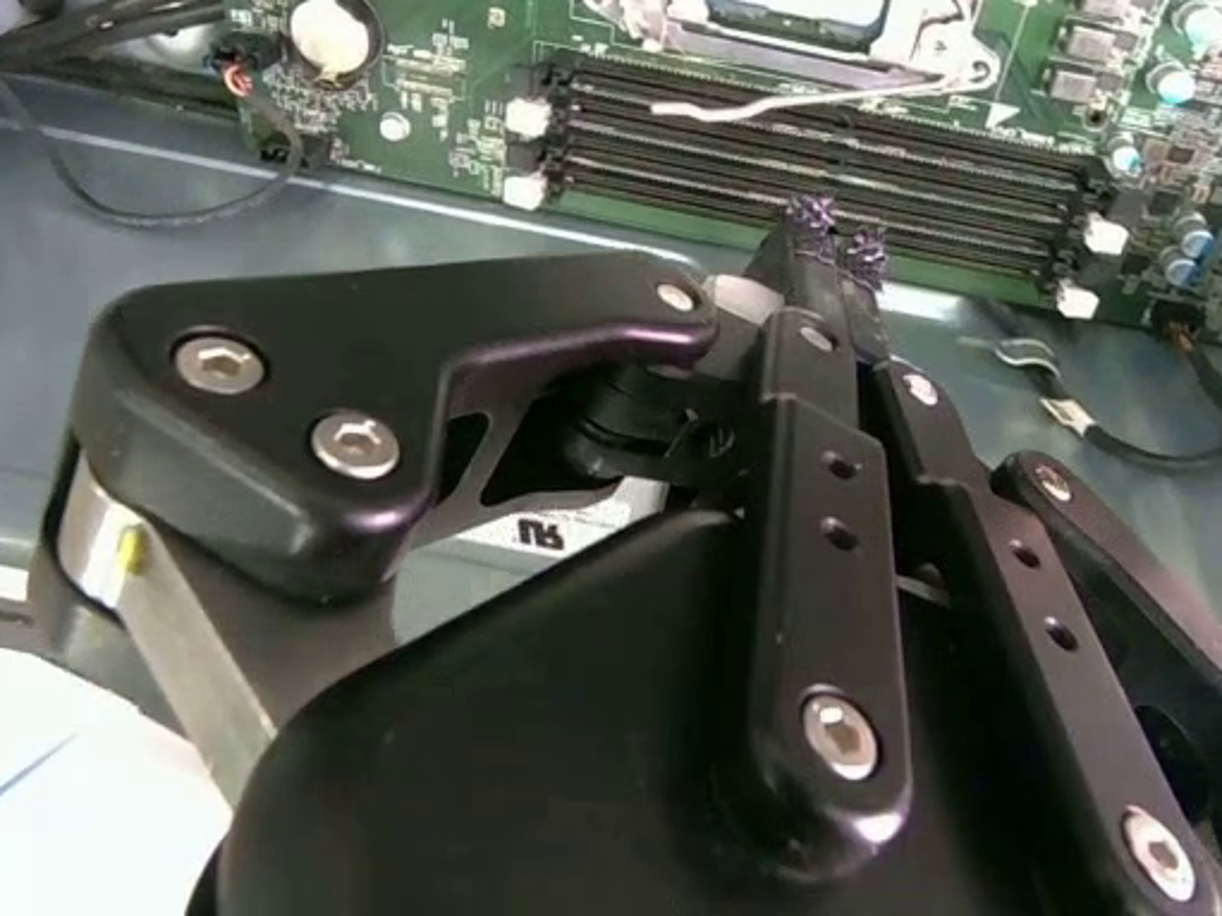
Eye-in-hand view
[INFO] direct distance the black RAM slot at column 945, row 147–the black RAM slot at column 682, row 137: 0.068 metres
